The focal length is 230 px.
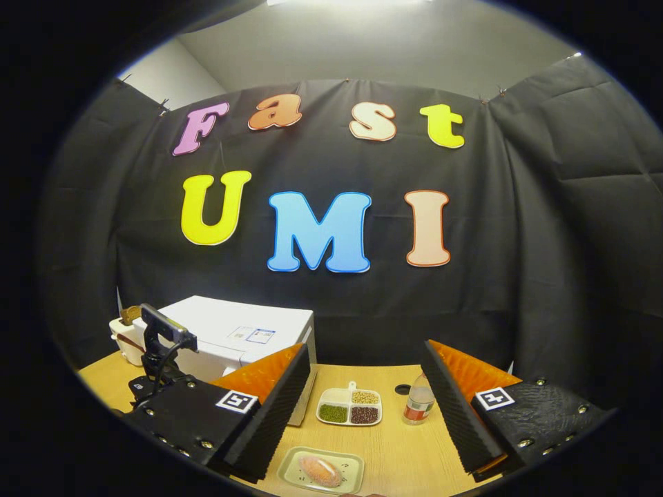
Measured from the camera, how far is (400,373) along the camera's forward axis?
1.832ft

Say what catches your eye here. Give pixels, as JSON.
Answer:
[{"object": "table", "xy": [397, 449]}, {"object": "food tray", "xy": [320, 471]}]

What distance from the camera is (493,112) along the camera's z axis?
1.965ft

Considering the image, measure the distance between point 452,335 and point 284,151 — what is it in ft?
3.259

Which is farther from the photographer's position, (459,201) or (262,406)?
(459,201)

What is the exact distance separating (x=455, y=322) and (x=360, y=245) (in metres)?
0.485

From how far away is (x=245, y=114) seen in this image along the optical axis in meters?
0.726

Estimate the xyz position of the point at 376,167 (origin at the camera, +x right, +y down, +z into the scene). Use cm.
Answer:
(14.7, -32.3, 71.0)

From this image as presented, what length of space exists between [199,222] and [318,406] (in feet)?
2.542

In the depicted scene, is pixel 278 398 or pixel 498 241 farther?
pixel 498 241

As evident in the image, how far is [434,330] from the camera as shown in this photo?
2.244 feet

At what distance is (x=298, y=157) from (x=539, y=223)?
84.7cm

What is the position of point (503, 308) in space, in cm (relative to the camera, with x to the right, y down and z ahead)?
(60.1, 24.3, 57.6)

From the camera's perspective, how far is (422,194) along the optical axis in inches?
27.53

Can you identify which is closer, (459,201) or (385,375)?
(385,375)

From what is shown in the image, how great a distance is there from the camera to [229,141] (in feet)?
2.373

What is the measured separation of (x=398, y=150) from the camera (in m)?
0.708

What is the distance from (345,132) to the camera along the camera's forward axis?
717 millimetres
